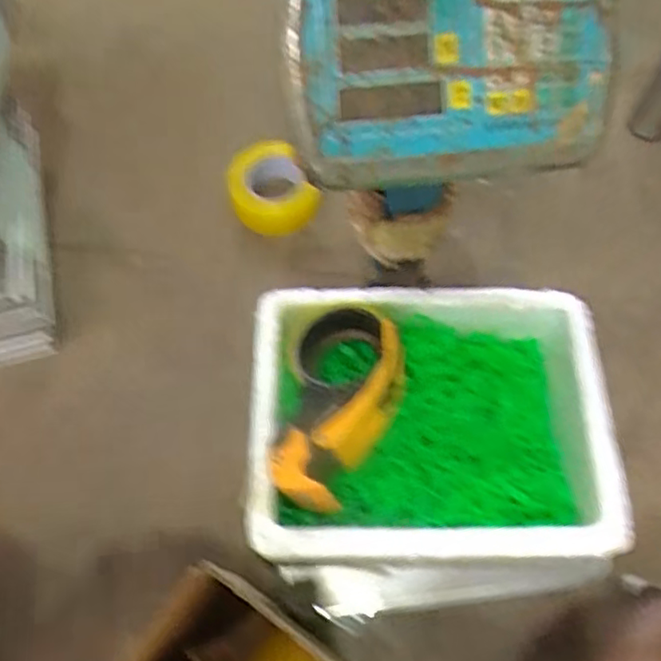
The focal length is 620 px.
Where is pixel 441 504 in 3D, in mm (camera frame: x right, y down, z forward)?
(93, 146, 519)

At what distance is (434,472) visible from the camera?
53.6cm

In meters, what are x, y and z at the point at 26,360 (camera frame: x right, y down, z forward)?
(-0.399, 0.039, 0.809)

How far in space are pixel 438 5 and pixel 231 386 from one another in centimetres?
51.5

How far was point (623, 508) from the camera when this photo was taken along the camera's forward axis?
19.13 inches

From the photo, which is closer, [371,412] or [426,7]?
[426,7]

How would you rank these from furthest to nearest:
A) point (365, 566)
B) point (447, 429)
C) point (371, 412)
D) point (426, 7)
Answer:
point (365, 566), point (447, 429), point (371, 412), point (426, 7)

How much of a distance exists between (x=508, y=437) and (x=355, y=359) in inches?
6.36

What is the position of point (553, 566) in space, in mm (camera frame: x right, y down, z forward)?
(224, 236, 617)

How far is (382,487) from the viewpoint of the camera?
516mm

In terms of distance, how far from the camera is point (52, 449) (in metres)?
0.77

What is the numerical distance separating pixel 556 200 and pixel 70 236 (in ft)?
2.30

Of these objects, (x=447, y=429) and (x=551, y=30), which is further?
(x=447, y=429)

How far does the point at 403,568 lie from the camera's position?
2.042 ft

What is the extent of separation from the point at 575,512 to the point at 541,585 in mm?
119

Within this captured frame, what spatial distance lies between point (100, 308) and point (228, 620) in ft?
1.55

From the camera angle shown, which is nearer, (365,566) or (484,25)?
(484,25)

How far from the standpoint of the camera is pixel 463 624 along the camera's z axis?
67.3 centimetres

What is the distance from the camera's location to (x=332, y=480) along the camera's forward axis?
20.52 inches

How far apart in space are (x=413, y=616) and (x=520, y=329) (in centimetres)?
33.6

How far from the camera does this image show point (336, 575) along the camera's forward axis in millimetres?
613

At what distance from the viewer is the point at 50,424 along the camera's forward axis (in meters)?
0.78

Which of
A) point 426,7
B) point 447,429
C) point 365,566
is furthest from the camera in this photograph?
point 365,566
